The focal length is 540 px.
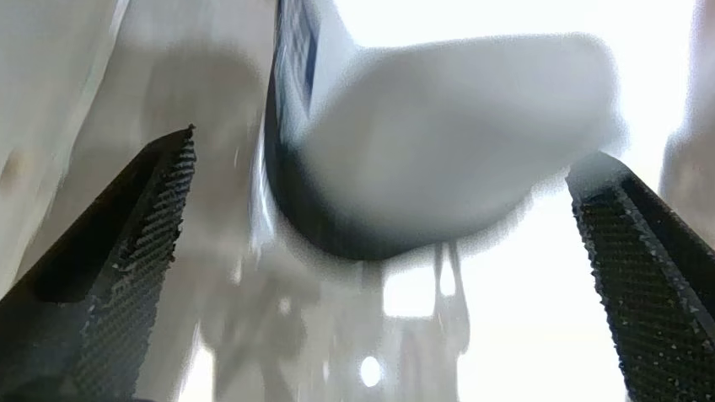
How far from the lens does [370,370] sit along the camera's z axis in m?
0.274

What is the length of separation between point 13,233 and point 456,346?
22.1 centimetres

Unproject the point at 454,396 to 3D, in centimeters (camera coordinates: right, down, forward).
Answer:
(4.7, 9.5, 27.0)

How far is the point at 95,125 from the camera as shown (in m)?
0.272

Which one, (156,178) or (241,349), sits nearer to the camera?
(156,178)

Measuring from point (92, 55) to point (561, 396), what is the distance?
291 mm

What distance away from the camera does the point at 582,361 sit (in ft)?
0.915

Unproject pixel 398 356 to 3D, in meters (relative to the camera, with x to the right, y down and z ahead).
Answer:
(0.020, 0.077, 0.276)

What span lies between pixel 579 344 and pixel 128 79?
0.881 feet

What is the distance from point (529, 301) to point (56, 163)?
0.811 ft

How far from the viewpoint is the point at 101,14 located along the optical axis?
0.274 m

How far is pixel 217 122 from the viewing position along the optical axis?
0.941 feet

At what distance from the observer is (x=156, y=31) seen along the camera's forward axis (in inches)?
11.21

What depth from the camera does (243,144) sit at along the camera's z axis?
11.35 inches

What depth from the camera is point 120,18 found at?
0.281 metres

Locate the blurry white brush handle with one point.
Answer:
(454, 129)

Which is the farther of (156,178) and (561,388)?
(561,388)
